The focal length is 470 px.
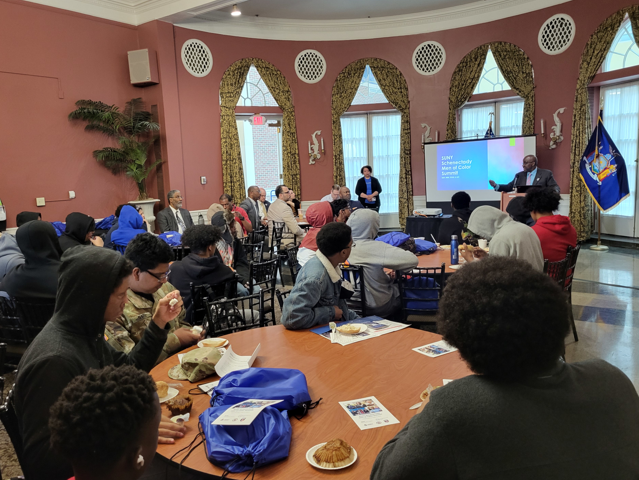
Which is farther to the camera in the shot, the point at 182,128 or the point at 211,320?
the point at 182,128

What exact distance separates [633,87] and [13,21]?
9907mm

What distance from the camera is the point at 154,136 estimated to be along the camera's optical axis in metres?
8.44

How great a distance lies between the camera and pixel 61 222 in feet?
24.4

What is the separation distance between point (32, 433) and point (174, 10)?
808 centimetres

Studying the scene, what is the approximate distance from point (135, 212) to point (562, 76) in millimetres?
7716

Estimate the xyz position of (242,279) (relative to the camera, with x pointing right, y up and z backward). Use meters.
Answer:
(-0.74, -0.38, -4.52)

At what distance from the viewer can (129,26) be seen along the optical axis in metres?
8.34

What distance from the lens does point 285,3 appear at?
8906mm

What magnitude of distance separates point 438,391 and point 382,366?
111 cm

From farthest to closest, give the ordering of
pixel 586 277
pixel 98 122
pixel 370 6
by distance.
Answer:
pixel 370 6
pixel 98 122
pixel 586 277

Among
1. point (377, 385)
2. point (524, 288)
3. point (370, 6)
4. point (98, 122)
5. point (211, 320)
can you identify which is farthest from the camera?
point (370, 6)

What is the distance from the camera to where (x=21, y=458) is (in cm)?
144

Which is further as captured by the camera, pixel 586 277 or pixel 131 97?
pixel 131 97

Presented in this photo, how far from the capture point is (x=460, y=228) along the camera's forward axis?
17.3ft

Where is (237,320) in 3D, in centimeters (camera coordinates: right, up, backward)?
(-53, -52, -305)

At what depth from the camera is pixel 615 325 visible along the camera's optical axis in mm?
4559

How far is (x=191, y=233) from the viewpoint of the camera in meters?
3.43

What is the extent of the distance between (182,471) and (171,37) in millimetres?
8491

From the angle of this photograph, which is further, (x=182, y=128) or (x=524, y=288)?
(x=182, y=128)

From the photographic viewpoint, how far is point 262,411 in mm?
1561

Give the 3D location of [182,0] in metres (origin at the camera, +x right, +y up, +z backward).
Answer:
(-2.28, 3.98, -7.84)

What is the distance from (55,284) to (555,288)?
10.4 ft
